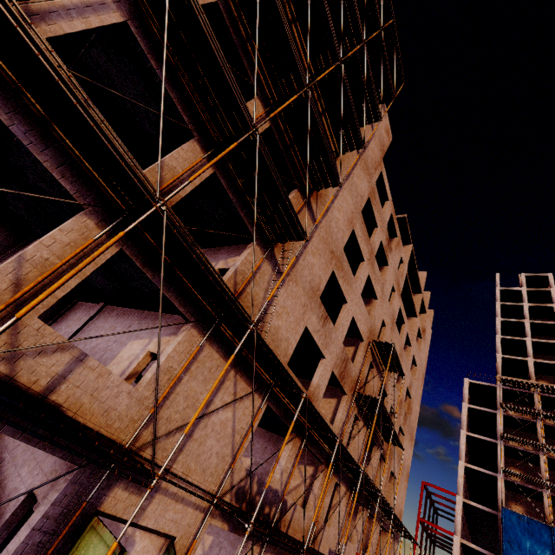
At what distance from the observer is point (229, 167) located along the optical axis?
9.27 m

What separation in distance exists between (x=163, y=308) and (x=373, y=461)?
20201 millimetres

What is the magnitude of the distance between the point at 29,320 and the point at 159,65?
7166 mm

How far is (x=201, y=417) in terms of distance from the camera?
8.39 meters

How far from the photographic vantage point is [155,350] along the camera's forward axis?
8.87 m

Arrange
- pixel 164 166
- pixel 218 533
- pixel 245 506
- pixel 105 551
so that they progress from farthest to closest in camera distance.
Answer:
pixel 218 533 > pixel 245 506 > pixel 164 166 > pixel 105 551

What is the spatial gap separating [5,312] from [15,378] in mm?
1272

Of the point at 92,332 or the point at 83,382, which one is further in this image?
the point at 92,332

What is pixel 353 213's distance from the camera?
707 inches

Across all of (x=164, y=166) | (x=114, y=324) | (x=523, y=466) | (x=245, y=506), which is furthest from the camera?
(x=523, y=466)

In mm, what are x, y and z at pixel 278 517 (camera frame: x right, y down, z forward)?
(55, 10078, 11664)

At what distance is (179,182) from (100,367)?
206 inches

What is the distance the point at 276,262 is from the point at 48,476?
9.20 metres

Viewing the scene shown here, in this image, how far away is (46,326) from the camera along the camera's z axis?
5.64 meters

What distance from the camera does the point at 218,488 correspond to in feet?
30.0

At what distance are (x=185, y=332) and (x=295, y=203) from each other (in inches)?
301

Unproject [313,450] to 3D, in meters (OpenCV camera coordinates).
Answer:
(1.80, 8.67, 13.91)

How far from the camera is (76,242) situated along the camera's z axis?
606 cm

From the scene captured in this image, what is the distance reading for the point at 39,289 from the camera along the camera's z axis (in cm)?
556

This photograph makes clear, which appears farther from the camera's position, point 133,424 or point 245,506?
point 245,506

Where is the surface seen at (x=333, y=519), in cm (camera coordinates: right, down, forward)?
(314, 1363, 1560)

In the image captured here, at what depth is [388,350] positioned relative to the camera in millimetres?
19922

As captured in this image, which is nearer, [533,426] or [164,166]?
[164,166]
